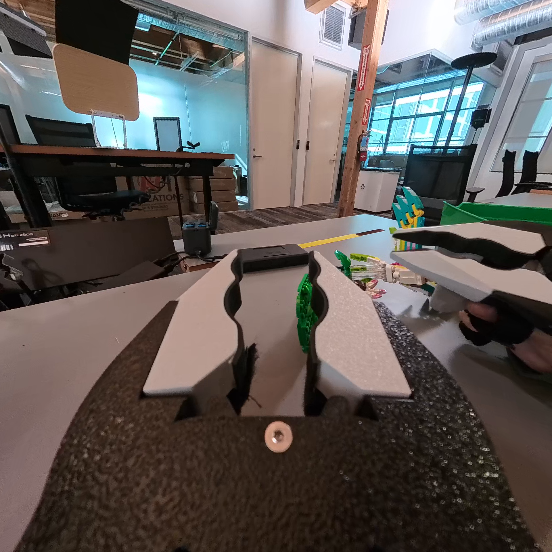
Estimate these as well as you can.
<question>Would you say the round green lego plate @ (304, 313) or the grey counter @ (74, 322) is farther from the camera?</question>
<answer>the grey counter</answer>
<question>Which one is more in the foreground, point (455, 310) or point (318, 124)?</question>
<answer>point (455, 310)</answer>
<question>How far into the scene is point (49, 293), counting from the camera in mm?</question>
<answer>364 millimeters</answer>
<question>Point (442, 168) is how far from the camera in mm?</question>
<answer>1766 millimeters</answer>
